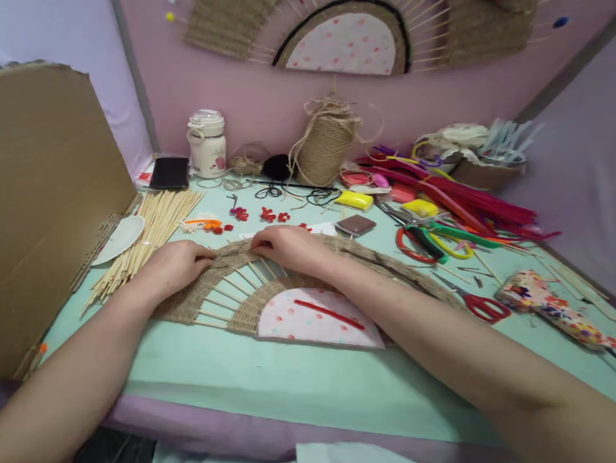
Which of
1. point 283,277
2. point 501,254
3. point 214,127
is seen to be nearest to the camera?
point 283,277

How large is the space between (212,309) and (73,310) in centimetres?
18.1

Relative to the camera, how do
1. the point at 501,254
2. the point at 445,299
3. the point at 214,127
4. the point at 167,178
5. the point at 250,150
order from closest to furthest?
the point at 445,299, the point at 214,127, the point at 501,254, the point at 250,150, the point at 167,178

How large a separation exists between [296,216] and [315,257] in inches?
7.85

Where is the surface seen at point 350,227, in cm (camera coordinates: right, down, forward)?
(6.9, -1.0, 50.0)

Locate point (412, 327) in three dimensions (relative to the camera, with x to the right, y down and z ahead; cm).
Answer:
(9.7, 12.6, 30.2)

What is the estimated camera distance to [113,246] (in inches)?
14.09

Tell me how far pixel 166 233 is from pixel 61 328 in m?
0.224

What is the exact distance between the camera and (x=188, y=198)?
496 millimetres

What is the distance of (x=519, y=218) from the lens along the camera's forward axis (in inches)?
22.67

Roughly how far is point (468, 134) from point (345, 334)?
0.533 metres

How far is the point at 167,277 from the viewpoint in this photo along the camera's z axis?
0.269 metres

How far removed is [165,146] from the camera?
57.9 centimetres

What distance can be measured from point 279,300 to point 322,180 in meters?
0.399

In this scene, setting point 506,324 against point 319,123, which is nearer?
point 506,324

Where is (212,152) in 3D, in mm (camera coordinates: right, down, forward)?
(-201, -227, 524)

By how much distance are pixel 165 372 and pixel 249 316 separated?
12.1 centimetres

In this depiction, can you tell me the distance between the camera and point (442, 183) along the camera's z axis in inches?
23.80

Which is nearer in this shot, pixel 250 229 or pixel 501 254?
pixel 250 229

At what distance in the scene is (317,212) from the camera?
21.39 inches

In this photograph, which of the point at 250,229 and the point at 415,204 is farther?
the point at 415,204

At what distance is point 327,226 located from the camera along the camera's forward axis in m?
0.501

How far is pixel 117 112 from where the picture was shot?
1.331 ft
